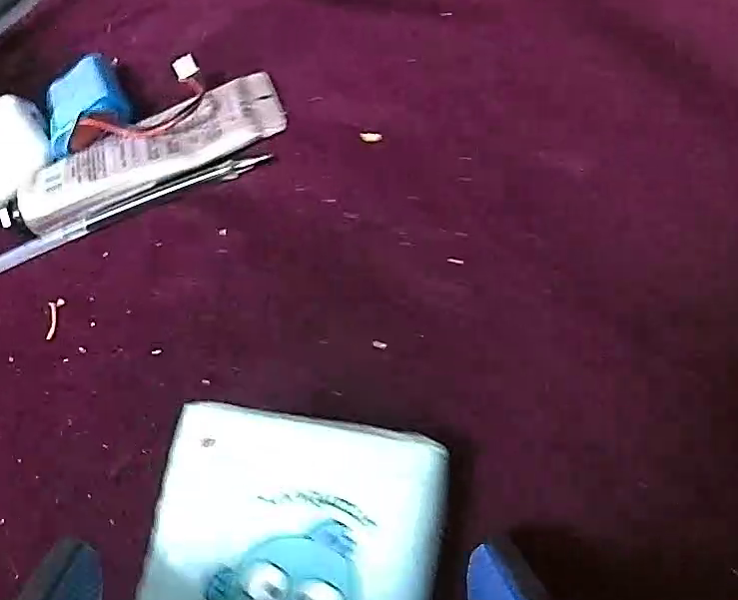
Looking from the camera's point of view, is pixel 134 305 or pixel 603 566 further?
pixel 134 305

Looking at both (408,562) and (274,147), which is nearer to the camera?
(408,562)

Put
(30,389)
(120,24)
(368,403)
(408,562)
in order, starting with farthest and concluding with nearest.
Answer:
(120,24) → (30,389) → (368,403) → (408,562)

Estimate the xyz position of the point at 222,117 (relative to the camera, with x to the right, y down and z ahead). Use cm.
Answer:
(-5.0, -6.6, 20.8)

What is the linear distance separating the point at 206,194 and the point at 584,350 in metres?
0.13

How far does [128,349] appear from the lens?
0.18 m

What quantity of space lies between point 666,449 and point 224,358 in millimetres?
115

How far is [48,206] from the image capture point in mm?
202

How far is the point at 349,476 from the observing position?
0.379ft

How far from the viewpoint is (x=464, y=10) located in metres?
0.21

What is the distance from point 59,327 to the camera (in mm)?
190

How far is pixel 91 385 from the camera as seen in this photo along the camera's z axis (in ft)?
0.57

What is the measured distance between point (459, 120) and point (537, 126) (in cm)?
2.4

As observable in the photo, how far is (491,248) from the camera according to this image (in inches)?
6.17

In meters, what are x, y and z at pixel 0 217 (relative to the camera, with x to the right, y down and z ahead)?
(-0.148, -0.039, 0.218)

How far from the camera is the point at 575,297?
144 mm

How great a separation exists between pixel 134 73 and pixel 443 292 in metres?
0.18

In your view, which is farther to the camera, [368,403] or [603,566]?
[368,403]

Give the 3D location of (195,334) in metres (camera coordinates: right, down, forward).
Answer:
(-0.049, 0.009, 0.171)

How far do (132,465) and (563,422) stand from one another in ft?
0.37

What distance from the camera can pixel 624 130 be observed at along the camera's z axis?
0.534ft

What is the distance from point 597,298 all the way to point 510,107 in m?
0.07

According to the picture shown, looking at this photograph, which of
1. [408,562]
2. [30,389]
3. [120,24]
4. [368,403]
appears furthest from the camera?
[120,24]
